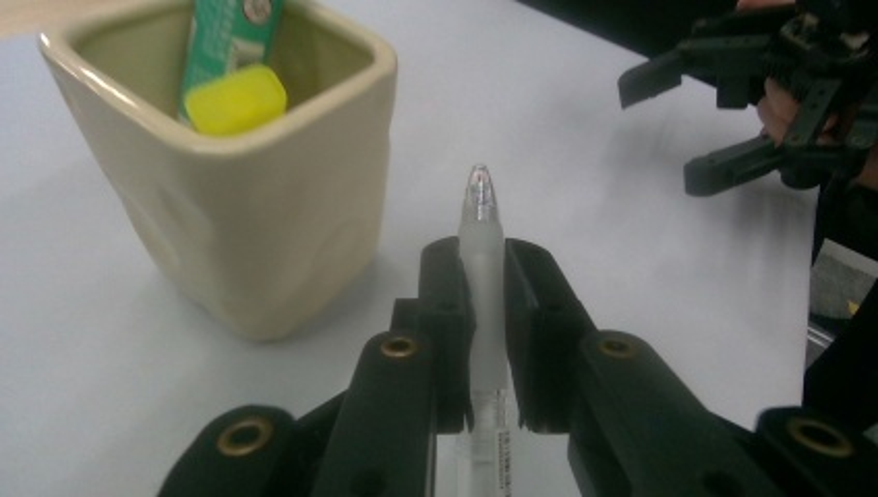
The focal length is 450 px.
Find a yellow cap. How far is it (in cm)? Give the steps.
Position in the image: (232, 104)
Opposite edges: (190, 122), (280, 85)
Span in pixels = sqrt((280 - 190)^2 + (122 - 85)^2) = 97 px
True span ≈ 2.4 cm
Depth = focal length * true span / span in pixels = 450 * 2.4 / 97 = 11.1 cm
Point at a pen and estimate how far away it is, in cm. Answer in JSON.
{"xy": [483, 444], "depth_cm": 8.1}
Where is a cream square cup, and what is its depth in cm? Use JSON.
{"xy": [253, 206], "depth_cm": 12.4}
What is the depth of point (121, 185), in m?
0.141
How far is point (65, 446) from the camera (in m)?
0.155
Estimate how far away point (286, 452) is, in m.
0.054
